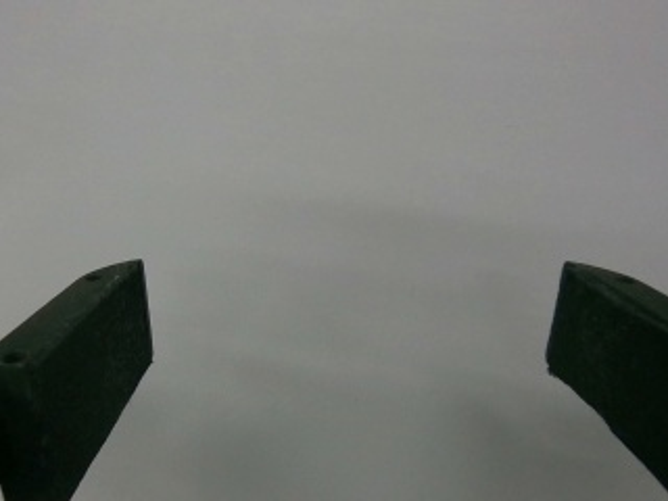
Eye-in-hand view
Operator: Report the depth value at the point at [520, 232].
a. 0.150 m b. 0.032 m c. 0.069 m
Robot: a
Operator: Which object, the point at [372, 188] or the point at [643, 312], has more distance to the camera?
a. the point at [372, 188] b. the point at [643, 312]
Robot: a
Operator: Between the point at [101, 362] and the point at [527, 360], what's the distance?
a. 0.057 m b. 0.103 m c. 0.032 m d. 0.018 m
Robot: b
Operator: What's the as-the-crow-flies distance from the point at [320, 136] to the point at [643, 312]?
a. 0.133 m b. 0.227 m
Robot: a
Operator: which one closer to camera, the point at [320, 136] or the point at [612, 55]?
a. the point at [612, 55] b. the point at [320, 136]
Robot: b
